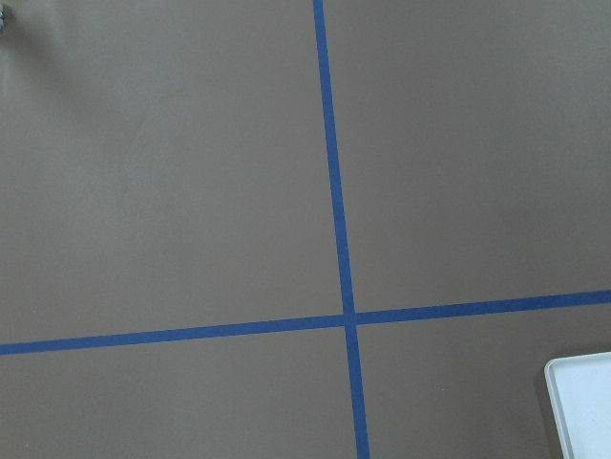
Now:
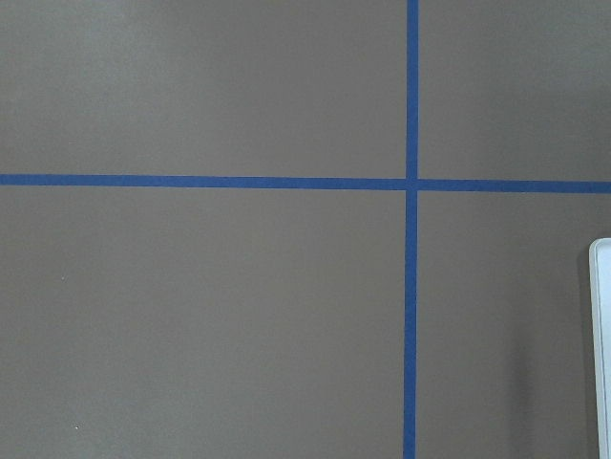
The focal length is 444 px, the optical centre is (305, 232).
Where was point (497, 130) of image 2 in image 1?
[428, 255]
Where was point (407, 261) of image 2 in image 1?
[354, 401]
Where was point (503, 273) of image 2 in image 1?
[456, 406]
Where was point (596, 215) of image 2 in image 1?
[545, 333]
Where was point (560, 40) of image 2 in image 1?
[478, 160]
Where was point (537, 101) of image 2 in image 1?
[464, 222]
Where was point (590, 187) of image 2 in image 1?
[534, 304]
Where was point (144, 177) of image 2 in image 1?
[99, 337]
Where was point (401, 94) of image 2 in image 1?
[330, 231]
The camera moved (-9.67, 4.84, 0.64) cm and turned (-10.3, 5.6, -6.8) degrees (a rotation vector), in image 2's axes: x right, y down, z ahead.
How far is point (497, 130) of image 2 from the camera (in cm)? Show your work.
Match in image 1: (428, 255)
Lens distortion: small
Without the rotation = (428, 255) rotated by (10.3, -5.6, 6.8) degrees = (384, 187)
Disparity in x = 384 - 497 = -113 px
Pixels from centre = 384 - 305 = 79 px
Depth = (focal length * move right - pixels from centre * move ahead) / disparity = (444 * (-9.67) - 79 * 0.64) / (-113) = (-4293.48 - 50.56) / (-113) = -4344.04 / (-113) = 38.4 cm
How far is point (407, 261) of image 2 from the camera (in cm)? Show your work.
Match in image 1: (354, 401)
Lens distortion: small
Without the rotation = (354, 401) rotated by (10.3, -5.6, 6.8) degrees = (294, 316)
Disparity in x = 294 - 407 = -113 px
Pixels from centre = 294 - 305 = -11 px
Depth = (focal length * move right - pixels from centre * move ahead) / disparity = (444 * (-9.67) - (-11) * 0.64) / (-113) = (-4293.48 - (-7.04)) / (-113) = -4286.44 / (-113) = 37.9 cm
